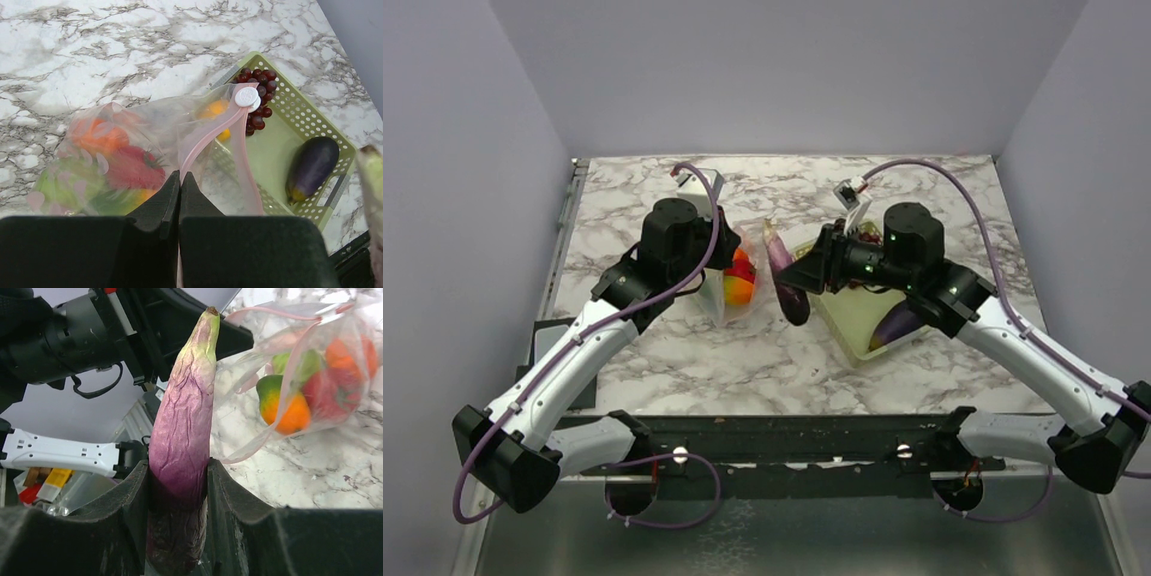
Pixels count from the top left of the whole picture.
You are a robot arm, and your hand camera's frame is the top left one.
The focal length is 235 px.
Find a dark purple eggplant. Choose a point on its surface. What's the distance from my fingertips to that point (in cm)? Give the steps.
Where the fingertips would meet: at (182, 176), depth ~ 14.9 cm
Dark purple eggplant: at (311, 168), depth ~ 44.8 cm
Forward = object depth - fingertip depth = 44.8 - 14.9 = 29.9 cm
Right of the fingertips ~ 23.3 cm
Down from the fingertips ~ 2.2 cm
Total distance = sqrt(forward**2 + right**2 + down**2) = sqrt(29.9**2 + 23.3**2 + 2.2**2) = 38.0 cm
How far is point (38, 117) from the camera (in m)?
0.38
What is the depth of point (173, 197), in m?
0.10
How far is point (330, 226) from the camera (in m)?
0.49
